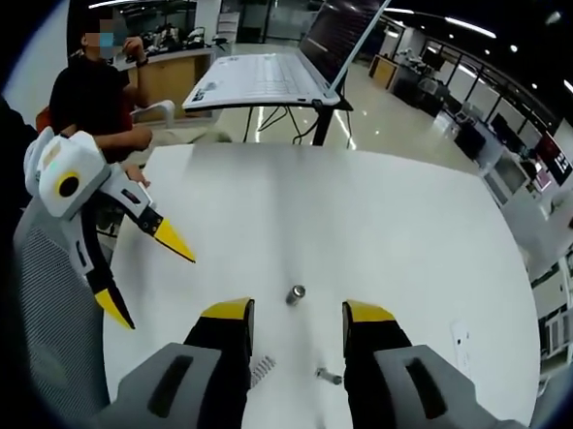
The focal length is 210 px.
Question: Camera-to-point at 236,288 range?
A: 25.5 cm B: 11.8 cm
Answer: A: 25.5 cm

Question: What is the Euclidean distance between the point at 407,107 and the point at 400,66?
A: 98.6 cm B: 21.0 cm C: 58.9 cm D: 35.2 cm
Answer: A: 98.6 cm

Question: Which has the larger distance to the camera, the point at 306,180 or the point at 385,171?
A: the point at 306,180 B: the point at 385,171
Answer: B: the point at 385,171

Question: What's farther from the viewpoint: the point at 400,66 or the point at 363,175?
A: the point at 363,175 B: the point at 400,66
Answer: B: the point at 400,66

Question: I want the one farther from the camera, the point at 238,130 or the point at 407,107.
A: the point at 238,130 B: the point at 407,107
Answer: B: the point at 407,107

